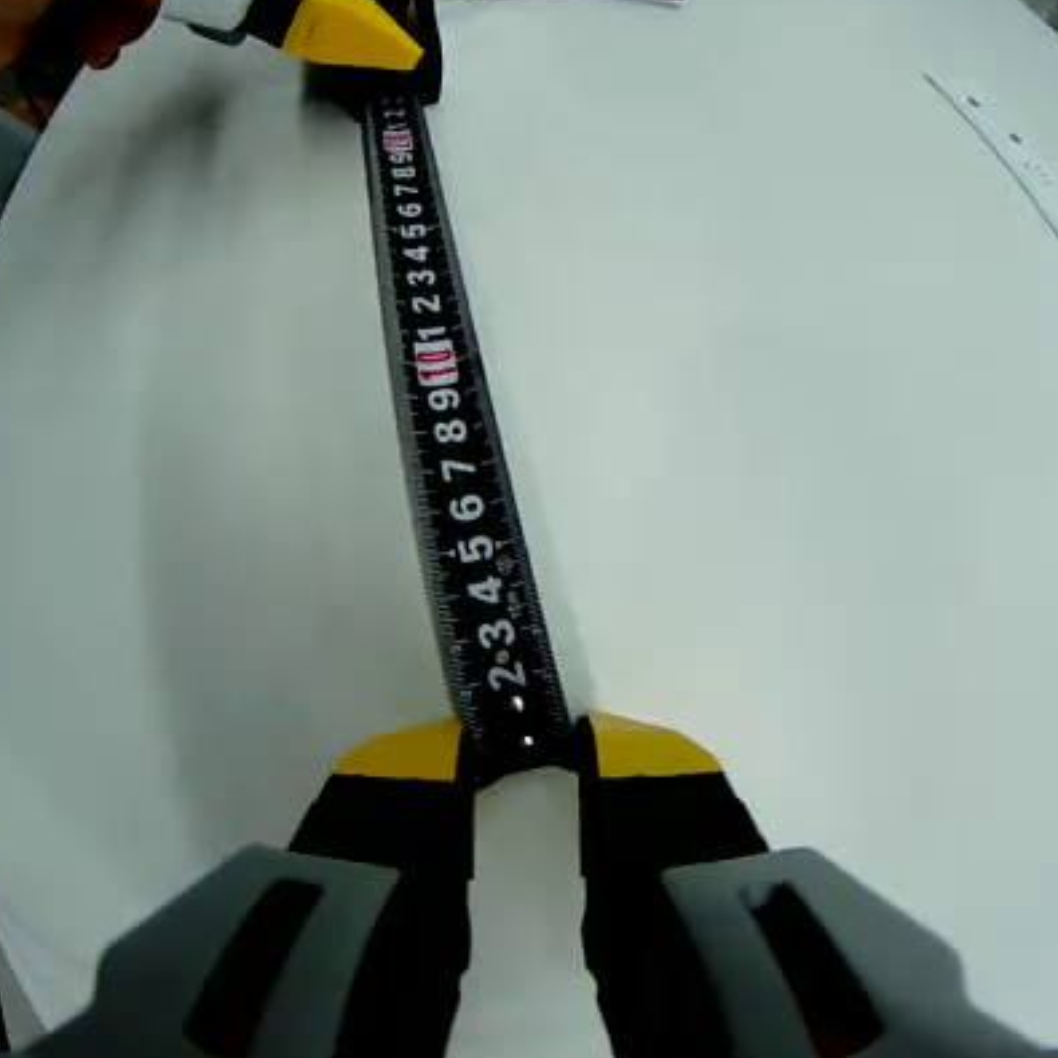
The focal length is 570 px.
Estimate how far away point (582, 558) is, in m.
0.141
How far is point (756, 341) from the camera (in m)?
0.162
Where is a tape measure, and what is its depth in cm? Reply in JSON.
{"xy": [499, 660], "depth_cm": 11.0}
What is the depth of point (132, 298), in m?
0.176
